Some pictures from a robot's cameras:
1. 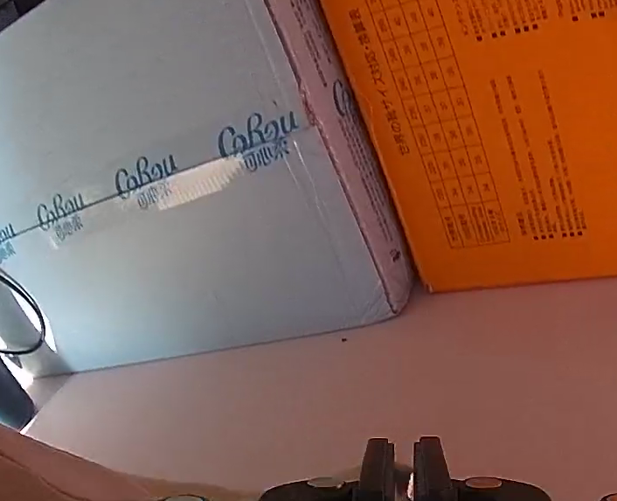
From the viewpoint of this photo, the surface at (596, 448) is 26 centimeters away.
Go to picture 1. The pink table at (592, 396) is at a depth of 29 centimeters.
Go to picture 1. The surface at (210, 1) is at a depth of 35 centimeters.
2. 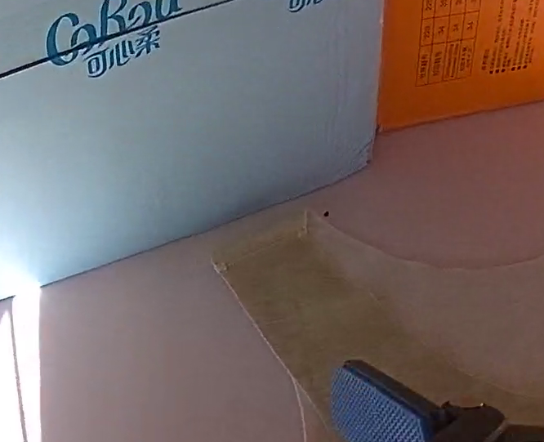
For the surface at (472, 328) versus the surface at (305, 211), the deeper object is the surface at (305, 211).
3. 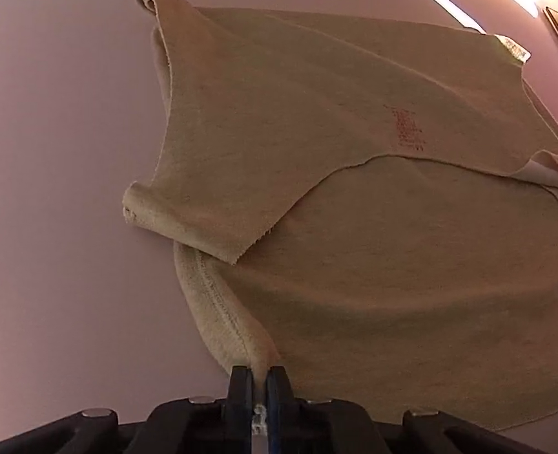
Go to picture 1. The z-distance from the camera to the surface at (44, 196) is 46 centimeters.
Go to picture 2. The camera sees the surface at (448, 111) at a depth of 38 centimeters.
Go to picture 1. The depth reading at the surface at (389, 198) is 43 centimeters.
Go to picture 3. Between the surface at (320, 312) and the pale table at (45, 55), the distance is 25 centimeters.
